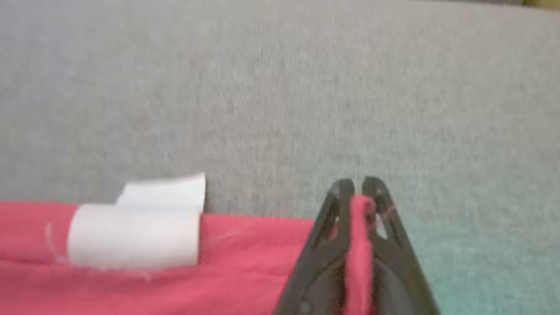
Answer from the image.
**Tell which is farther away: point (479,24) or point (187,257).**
point (479,24)

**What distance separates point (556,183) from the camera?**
13.3 cm

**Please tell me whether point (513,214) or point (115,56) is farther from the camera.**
point (115,56)

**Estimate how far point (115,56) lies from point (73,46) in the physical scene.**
2.0 cm

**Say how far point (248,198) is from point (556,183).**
11.6 cm

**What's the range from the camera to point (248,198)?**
13.6 cm

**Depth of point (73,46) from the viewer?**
18.5 cm

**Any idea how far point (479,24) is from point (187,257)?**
18.4 cm

